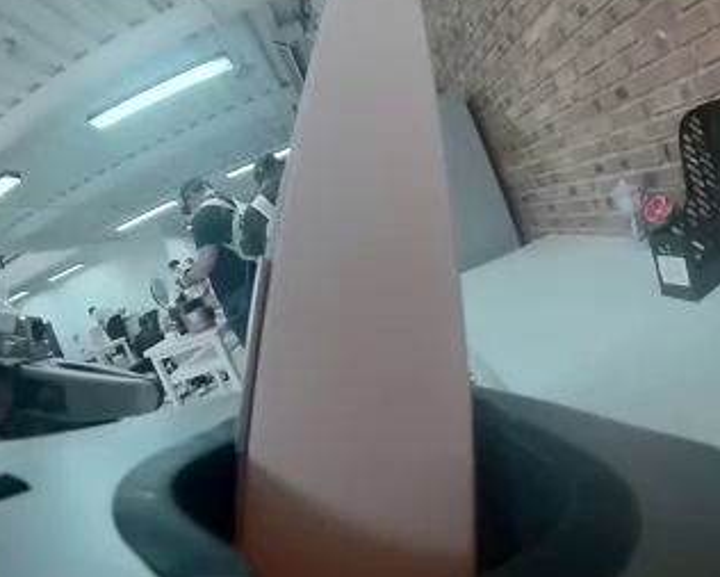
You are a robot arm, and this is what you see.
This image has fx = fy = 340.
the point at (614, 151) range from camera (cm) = 76.9
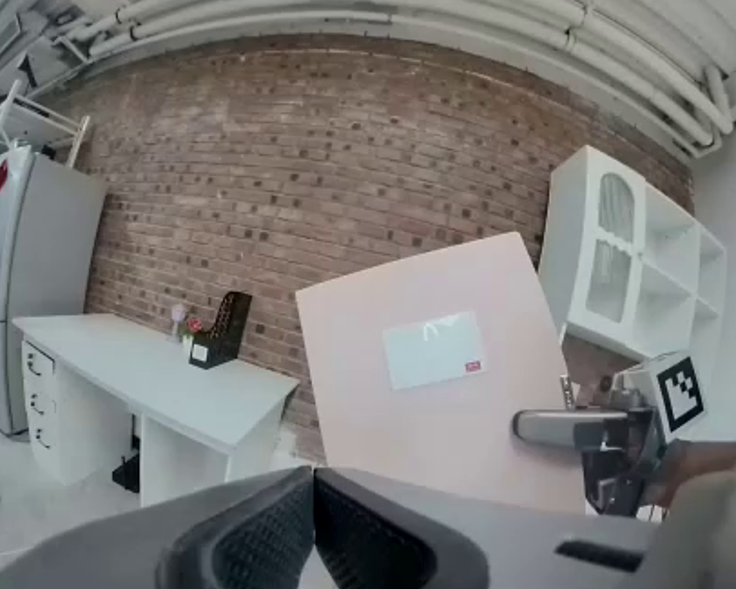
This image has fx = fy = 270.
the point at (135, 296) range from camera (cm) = 115.4
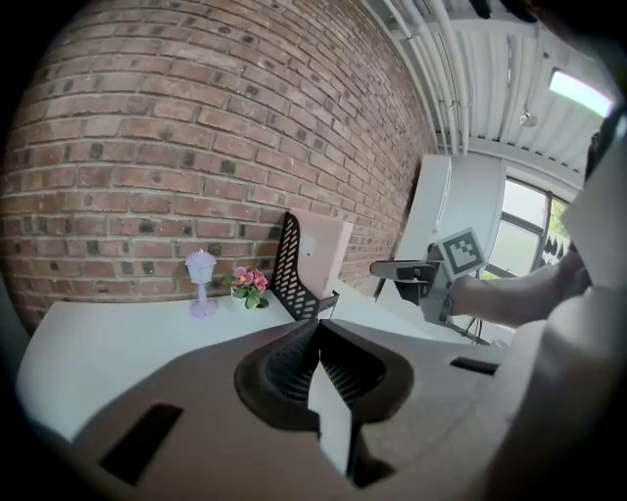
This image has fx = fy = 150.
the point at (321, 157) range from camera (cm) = 50.9
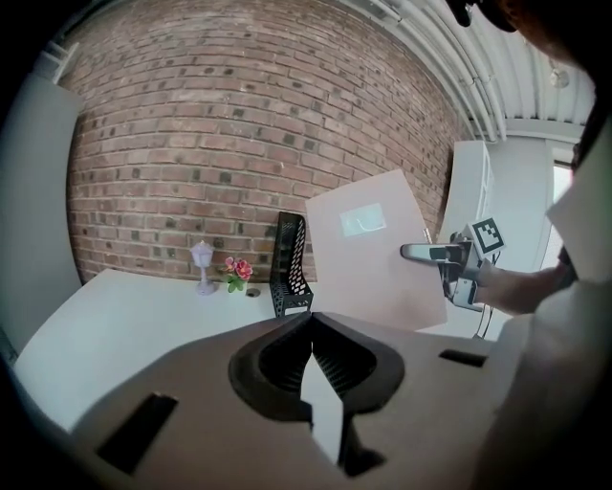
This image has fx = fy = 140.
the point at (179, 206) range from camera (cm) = 40.0
